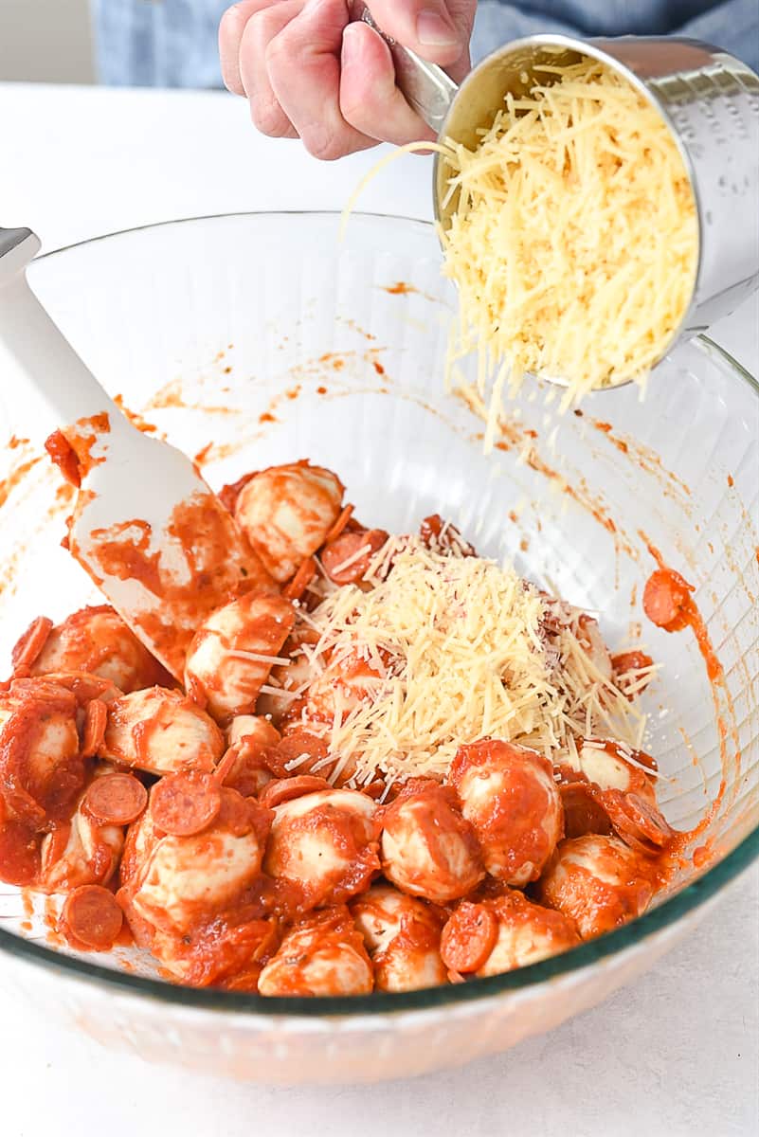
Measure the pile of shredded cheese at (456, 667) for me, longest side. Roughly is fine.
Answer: around 0.10 m
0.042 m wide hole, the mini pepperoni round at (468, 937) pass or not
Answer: yes
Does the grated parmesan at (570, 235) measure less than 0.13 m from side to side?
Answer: yes
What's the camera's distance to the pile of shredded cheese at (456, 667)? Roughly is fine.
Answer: around 0.50 m
